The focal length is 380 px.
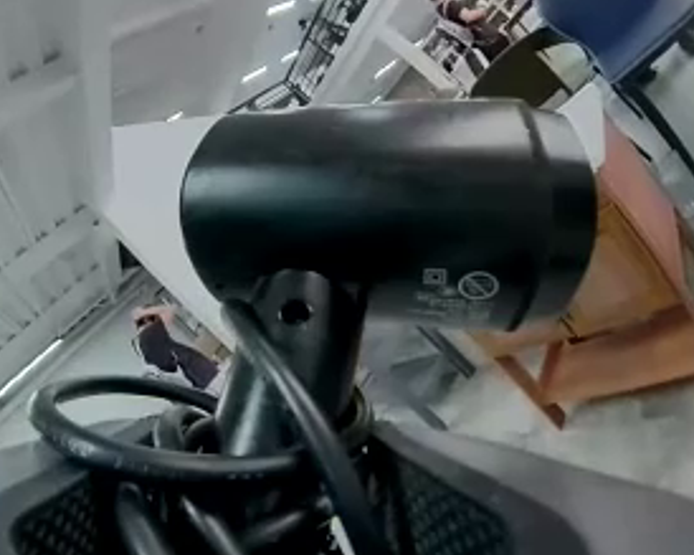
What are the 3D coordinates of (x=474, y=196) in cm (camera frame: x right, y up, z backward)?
(3.8, 2.3, -11.2)

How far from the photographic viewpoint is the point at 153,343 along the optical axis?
2309mm

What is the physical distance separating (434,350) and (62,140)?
9.240 feet

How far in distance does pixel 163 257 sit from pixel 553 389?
3.020m

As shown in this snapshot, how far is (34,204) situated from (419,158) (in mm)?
3410

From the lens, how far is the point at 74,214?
9.790 ft

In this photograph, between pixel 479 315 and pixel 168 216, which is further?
pixel 168 216

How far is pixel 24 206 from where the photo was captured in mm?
2277

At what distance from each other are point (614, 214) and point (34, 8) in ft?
8.057

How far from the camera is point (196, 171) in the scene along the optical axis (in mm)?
110

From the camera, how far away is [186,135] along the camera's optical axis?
13.207 ft

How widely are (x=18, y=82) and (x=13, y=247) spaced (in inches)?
68.23

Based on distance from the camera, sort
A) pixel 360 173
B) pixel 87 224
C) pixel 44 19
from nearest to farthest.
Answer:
pixel 360 173, pixel 44 19, pixel 87 224

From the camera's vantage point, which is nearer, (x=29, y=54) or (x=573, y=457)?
(x=573, y=457)

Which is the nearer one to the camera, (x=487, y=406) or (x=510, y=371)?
(x=510, y=371)

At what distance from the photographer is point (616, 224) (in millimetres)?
691

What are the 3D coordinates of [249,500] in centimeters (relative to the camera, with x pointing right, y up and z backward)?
(-2.3, -5.9, -9.1)

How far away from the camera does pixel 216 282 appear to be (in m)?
0.119

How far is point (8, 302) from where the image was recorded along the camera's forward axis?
116.11 inches

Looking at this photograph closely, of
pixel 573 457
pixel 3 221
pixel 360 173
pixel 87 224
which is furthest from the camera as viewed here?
pixel 87 224

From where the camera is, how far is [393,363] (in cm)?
175.9

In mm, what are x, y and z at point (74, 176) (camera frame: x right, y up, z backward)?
(-2237, 819, -2575)

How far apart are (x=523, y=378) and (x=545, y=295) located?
1212mm
